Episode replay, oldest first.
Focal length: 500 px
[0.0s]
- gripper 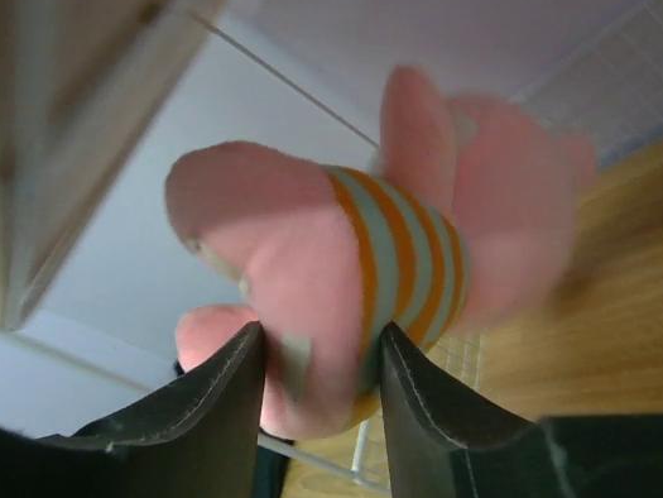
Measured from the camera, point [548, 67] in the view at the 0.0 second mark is 10 inches away.
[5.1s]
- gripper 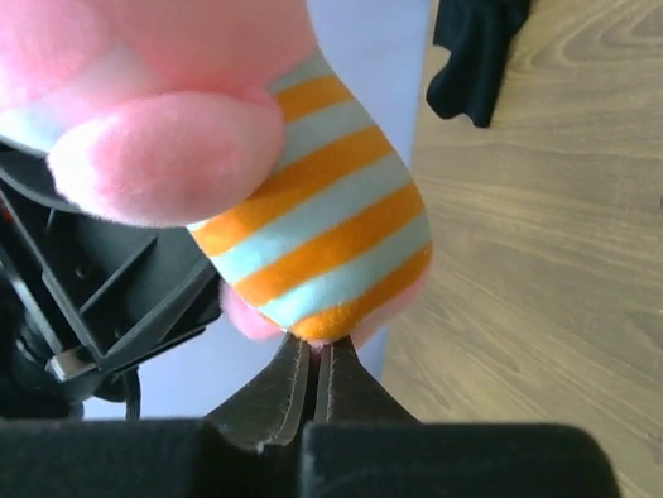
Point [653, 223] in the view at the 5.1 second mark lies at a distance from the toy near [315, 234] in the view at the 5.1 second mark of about 8 inches.
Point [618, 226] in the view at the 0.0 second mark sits 10 inches from the camera.
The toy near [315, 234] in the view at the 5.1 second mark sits 4 inches from the camera.
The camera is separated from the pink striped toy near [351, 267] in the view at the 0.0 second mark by 5 inches.
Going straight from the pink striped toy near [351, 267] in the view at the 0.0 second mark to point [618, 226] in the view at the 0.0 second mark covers 8 inches.
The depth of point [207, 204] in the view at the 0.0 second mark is 5 inches.
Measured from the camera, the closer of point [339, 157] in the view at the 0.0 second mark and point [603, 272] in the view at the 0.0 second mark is point [603, 272] in the view at the 0.0 second mark.
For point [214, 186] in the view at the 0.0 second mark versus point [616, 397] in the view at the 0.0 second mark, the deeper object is point [616, 397] in the view at the 0.0 second mark.
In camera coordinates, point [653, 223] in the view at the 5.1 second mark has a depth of 9 inches.
